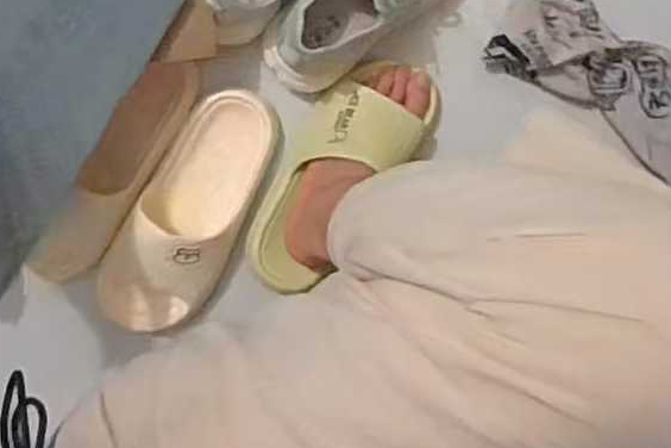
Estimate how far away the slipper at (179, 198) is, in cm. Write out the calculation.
Opposite edges: (261, 98), (126, 329)
True size across the line of sight ~ 26.8 cm
Apparent size = sqrt((261 - 126)**2 + (329 - 98)**2) = 268 px
Focal length ~ 730 px
Depth = focal length * true size / apparent size = 730 * 26.8 / 268 = 73.0 cm
